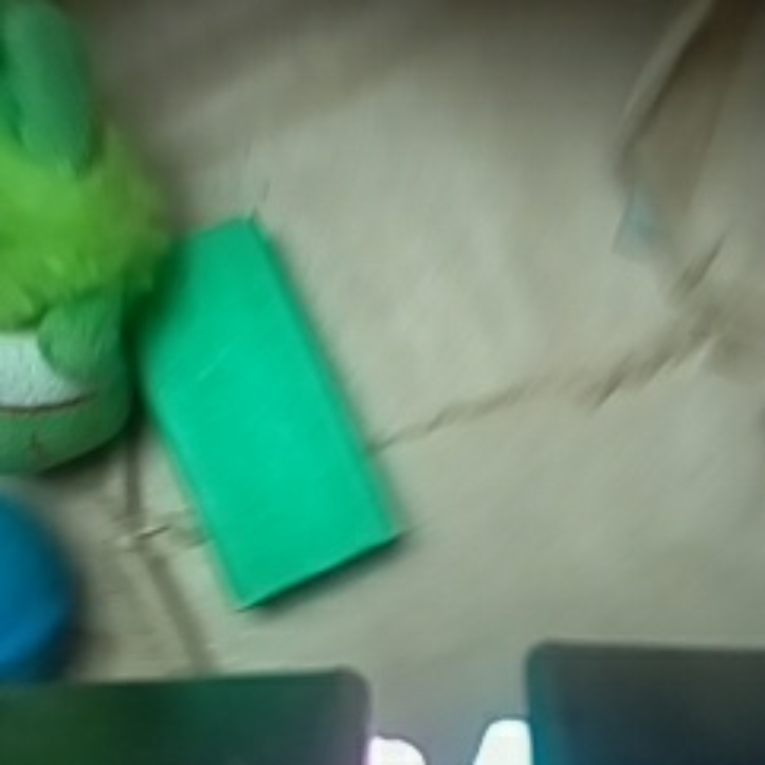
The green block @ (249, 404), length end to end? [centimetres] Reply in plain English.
About 5.8 cm, I think.
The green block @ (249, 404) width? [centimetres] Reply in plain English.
The green block @ (249, 404): about 2.9 cm.
